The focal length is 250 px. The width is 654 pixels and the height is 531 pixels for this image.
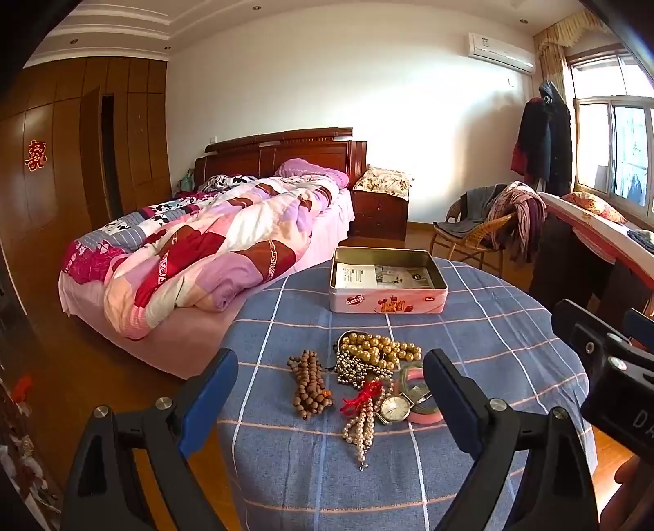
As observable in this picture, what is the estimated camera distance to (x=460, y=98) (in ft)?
5.860

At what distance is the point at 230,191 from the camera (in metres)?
1.432

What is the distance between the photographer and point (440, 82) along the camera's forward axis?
175.1 centimetres

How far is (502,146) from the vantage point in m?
1.894

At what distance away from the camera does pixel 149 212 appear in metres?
1.501

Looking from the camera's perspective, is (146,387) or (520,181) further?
(520,181)

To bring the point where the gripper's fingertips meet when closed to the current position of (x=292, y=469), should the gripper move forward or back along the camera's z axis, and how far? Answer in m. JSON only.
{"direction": "forward", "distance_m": 0.052}

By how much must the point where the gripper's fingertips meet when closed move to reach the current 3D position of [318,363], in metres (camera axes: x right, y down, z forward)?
(-0.014, 0.069, 0.178)

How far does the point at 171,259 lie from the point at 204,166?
7.803 feet

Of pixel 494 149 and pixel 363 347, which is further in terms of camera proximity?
pixel 494 149

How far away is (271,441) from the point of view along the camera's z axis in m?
0.209

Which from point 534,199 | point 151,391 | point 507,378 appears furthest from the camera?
point 534,199

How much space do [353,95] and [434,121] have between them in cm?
85.3

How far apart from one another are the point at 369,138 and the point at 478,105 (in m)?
1.274

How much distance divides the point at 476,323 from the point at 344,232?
5.401ft

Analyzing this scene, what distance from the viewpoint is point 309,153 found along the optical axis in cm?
225.3

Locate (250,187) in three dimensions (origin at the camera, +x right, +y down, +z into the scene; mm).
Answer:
(-565, -669, 1637)

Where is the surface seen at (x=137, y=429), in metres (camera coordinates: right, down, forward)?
(-0.061, 0.047, 0.051)

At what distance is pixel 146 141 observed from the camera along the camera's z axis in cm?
225.2

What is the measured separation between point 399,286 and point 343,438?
1.040 feet

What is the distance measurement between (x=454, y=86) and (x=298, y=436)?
292.1 centimetres

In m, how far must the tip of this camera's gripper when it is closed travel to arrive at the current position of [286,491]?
0.159

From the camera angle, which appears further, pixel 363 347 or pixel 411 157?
pixel 411 157

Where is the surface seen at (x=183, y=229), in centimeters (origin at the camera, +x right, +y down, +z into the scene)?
(-58.4, -20.6, 86.7)

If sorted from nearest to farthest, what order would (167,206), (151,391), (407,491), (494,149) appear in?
(407,491)
(151,391)
(167,206)
(494,149)

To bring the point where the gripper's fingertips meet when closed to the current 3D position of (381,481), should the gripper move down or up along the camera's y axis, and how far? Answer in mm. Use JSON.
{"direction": "down", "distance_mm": 144}

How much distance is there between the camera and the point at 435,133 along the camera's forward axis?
204.6 centimetres
